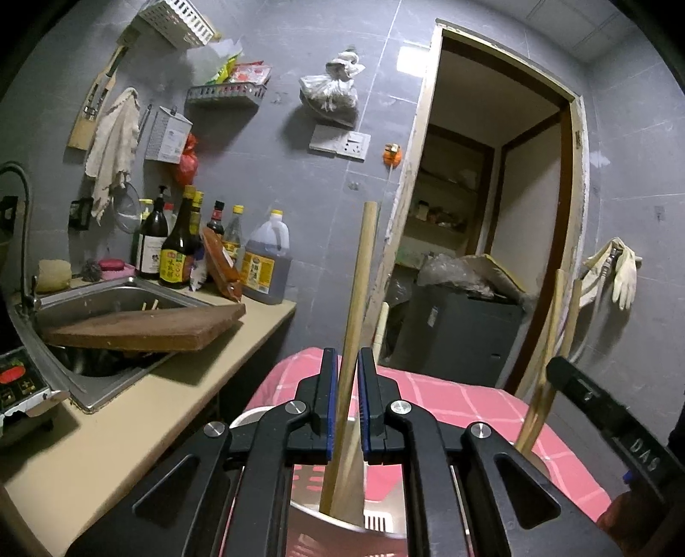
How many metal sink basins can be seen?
There is one metal sink basin.
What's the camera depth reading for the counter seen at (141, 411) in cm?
19.8 centimetres
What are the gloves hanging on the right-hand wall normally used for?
Protecting the hands
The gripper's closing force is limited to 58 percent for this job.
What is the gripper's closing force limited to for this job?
It is limited to 58 percent.
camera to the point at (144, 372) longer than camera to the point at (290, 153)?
no
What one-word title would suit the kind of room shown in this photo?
Kitchen
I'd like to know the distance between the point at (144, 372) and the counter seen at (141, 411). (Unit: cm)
7.1 centimetres
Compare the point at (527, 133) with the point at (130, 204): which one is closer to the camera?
the point at (130, 204)
